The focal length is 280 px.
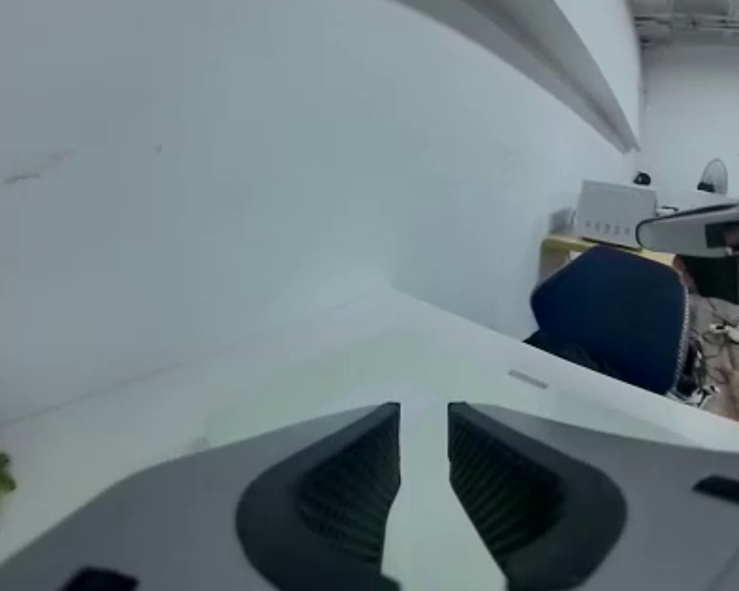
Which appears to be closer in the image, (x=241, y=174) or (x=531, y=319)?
(x=241, y=174)

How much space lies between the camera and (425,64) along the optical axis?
1.520 feet

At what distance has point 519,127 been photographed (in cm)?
73.5

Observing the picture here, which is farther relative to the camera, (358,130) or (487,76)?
(487,76)

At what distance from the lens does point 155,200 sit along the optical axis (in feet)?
1.01

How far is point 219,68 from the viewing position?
28.9 centimetres

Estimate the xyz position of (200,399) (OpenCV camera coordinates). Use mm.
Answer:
(-207, 128, 323)

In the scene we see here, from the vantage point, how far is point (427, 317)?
1.500 ft

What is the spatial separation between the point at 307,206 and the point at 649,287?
29.91 inches

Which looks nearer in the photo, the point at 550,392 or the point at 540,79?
the point at 550,392

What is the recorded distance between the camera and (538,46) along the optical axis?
2.165 ft

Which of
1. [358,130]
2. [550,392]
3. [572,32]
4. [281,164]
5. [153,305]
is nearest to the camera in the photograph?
[550,392]

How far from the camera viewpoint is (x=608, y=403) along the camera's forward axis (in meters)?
0.24

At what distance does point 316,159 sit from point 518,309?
1014 millimetres

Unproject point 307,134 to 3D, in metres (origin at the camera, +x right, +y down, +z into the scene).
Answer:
(-0.100, -0.240, 0.392)

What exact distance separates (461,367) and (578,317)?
21.57 inches

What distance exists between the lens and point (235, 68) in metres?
0.30

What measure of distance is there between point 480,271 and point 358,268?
449 mm

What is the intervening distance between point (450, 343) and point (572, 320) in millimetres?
523

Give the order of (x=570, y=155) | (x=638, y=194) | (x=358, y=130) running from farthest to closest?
(x=570, y=155)
(x=638, y=194)
(x=358, y=130)

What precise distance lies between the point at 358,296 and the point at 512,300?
741 millimetres

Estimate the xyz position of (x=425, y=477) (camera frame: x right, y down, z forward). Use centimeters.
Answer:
(4.2, 15.0, 21.2)

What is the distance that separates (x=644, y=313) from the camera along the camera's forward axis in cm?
47.9
